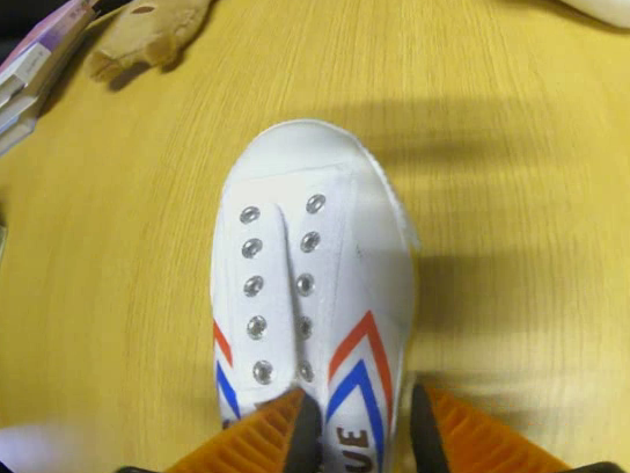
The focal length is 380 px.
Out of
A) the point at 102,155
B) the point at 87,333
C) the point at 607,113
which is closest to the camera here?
the point at 607,113

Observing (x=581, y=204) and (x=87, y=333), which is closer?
(x=581, y=204)

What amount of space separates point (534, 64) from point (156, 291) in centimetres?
29.6

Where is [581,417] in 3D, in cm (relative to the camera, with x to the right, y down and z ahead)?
(11.5, 9.4, 11.9)

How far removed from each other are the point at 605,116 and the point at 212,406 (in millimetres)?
296

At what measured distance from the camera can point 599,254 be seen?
145mm

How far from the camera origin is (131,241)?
243 millimetres

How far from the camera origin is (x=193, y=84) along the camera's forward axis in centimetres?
29.5

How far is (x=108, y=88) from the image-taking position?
1.179 feet

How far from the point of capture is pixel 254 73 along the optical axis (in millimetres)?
272

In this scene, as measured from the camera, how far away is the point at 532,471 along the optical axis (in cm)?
6.9

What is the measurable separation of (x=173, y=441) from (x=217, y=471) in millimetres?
123

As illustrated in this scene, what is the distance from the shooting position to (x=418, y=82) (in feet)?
0.717

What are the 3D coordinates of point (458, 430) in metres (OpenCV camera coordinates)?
(0.043, 0.071, 0.099)

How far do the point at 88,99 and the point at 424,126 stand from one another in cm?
39.6

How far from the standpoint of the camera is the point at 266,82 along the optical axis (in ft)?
0.860

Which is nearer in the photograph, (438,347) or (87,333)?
(438,347)
